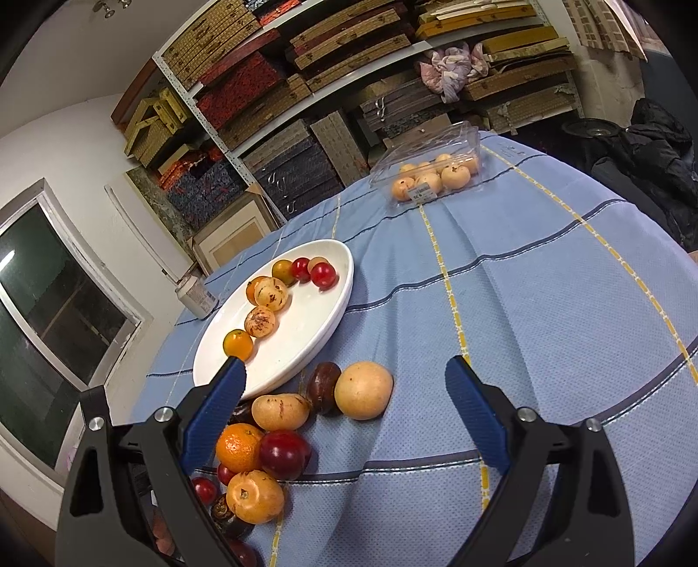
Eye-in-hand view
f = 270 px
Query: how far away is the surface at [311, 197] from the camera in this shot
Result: 138.8 cm
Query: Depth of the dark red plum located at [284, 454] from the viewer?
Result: 15.6 cm
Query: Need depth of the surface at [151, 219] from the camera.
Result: 134.1 cm
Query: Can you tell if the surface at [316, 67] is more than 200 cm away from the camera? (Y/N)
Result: N
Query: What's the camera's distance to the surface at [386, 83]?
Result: 100.0 cm
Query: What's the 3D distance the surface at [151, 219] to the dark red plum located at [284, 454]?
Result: 176.5 cm
